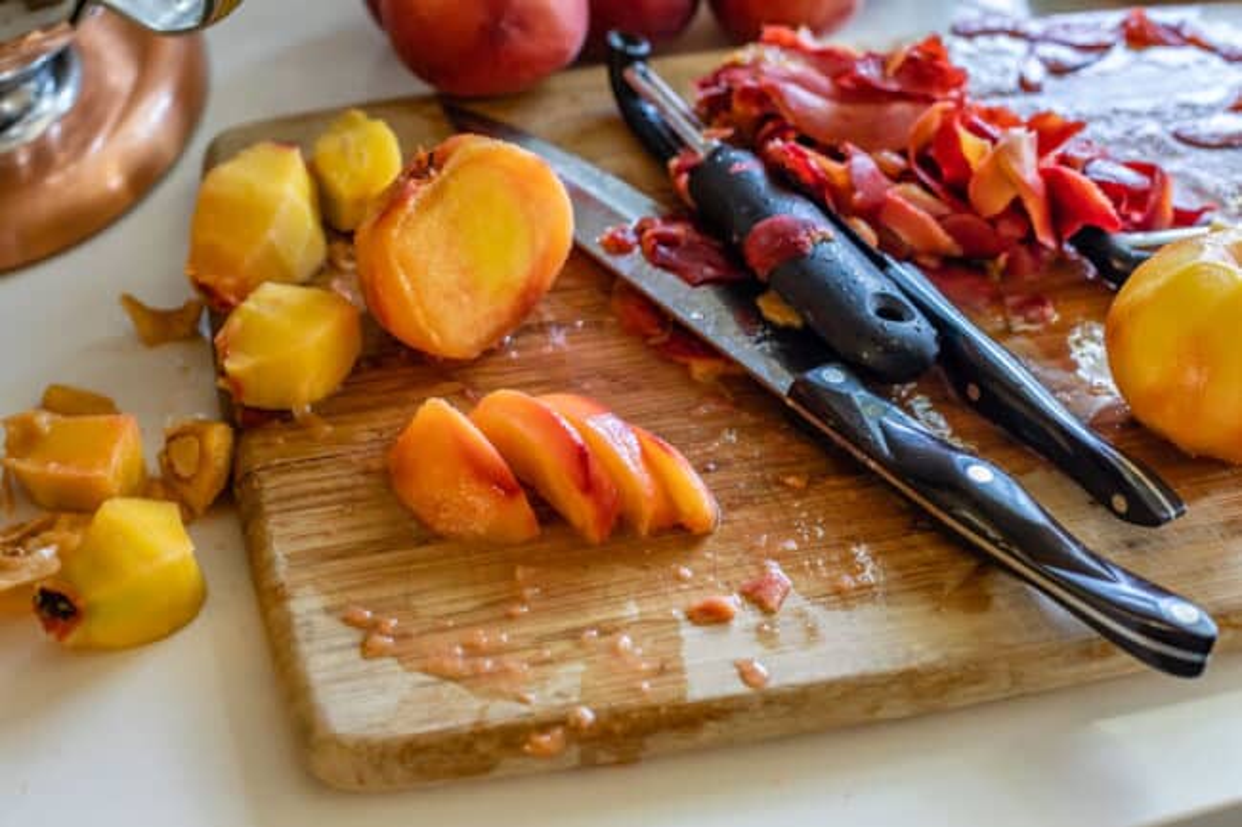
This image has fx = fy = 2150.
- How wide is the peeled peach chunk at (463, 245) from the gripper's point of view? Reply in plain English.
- It measures about 6.2 cm.
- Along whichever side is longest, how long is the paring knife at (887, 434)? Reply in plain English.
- Around 23.8 cm long.
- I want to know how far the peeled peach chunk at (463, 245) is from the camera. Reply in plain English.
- I'd estimate 58.6 cm.
